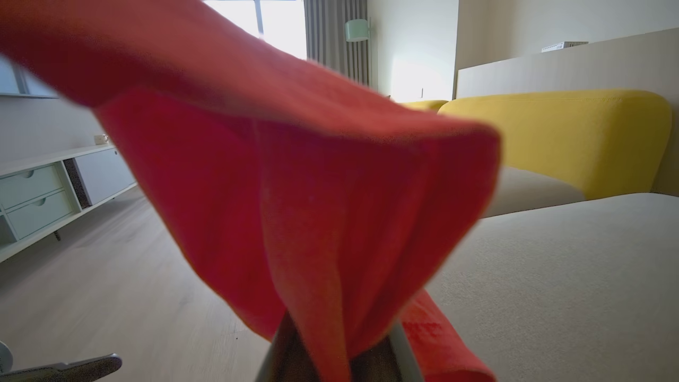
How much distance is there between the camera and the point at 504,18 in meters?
1.77

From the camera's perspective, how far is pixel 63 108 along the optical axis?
192.6 cm

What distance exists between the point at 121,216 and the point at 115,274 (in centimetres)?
91.2

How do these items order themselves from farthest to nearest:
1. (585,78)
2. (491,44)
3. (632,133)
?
(491,44), (585,78), (632,133)

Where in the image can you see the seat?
(557, 286)

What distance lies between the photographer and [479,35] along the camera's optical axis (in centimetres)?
190.4

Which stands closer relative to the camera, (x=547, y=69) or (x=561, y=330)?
(x=561, y=330)

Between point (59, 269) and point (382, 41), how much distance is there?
344.0 centimetres

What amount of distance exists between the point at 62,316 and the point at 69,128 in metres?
1.77

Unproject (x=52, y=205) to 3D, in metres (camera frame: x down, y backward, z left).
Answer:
(0.082, -1.356, 1.551)

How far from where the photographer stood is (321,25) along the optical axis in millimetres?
3321

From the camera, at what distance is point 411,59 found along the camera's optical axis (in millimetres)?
2514

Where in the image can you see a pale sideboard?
[42,185]

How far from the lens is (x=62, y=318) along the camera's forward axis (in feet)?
2.98

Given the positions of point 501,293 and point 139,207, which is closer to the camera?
point 501,293

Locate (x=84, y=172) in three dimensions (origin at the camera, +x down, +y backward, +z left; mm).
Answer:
(-110, -1573, 1575)

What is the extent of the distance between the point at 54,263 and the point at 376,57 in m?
3.53

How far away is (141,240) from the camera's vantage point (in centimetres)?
148.8

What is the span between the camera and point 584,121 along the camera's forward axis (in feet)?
2.92
